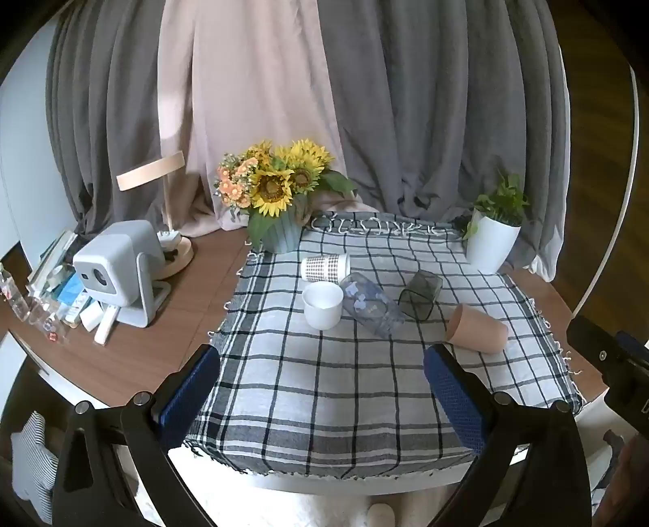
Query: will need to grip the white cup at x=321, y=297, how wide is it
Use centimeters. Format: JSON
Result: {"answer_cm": 6}
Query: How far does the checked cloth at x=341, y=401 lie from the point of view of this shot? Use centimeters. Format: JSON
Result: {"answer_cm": 32}
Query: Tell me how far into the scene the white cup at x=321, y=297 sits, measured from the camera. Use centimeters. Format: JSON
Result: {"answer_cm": 42}
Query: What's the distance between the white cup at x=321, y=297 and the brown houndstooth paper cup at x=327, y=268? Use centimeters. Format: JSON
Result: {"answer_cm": 9}
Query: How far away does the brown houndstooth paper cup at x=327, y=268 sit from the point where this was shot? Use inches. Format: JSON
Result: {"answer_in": 19}
